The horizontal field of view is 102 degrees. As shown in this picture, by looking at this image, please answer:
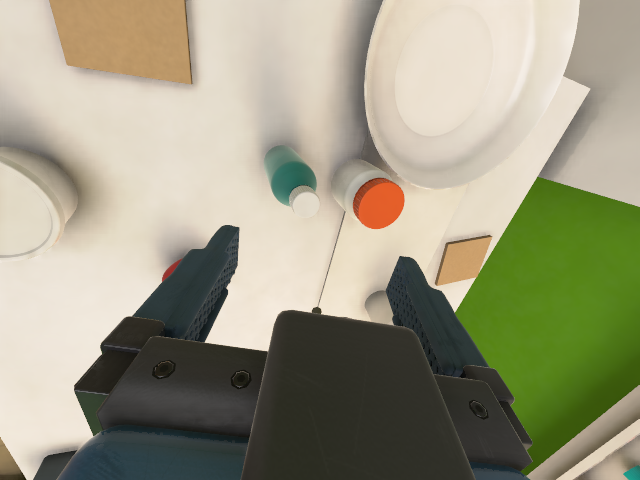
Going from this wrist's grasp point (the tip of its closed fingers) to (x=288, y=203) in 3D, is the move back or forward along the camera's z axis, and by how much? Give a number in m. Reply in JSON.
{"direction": "forward", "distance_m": 0.085}

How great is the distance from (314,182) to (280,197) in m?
0.04

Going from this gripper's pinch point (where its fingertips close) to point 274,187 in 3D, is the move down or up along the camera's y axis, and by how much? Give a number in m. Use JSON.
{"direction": "up", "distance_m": 0.063}

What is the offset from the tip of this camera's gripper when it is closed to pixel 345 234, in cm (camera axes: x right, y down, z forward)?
(4.1, -2.1, 24.5)

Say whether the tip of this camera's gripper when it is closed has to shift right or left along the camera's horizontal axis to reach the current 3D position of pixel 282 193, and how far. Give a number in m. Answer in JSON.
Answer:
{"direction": "left", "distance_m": 0.033}

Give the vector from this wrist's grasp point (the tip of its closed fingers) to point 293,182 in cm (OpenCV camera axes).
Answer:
(-2.2, -6.4, 7.1)

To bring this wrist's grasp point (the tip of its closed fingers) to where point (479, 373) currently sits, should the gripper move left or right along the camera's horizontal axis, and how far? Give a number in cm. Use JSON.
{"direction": "right", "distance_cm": 5.6}

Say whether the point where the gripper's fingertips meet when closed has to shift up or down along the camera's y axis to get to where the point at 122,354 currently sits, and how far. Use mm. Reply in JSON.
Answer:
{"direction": "down", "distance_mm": 19}

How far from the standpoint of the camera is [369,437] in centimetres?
3.6

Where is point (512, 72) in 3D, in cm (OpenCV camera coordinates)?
(24.9, -21.7, 33.4)

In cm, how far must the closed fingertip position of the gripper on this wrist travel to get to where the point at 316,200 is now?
7.0

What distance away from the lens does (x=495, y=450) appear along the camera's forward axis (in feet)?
0.19

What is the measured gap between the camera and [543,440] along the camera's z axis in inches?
33.53

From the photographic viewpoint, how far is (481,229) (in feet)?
1.60

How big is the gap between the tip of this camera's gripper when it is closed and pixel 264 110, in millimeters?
218

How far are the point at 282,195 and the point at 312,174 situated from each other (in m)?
0.04

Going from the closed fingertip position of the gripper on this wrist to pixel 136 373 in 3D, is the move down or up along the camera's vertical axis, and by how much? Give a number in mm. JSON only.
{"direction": "down", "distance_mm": 17}

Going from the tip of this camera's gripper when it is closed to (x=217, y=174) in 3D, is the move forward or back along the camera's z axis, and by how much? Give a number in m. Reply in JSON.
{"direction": "forward", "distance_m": 0.155}

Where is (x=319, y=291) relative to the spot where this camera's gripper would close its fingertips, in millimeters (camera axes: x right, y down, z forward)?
(1, 78, 297)

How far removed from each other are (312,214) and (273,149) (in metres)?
0.13
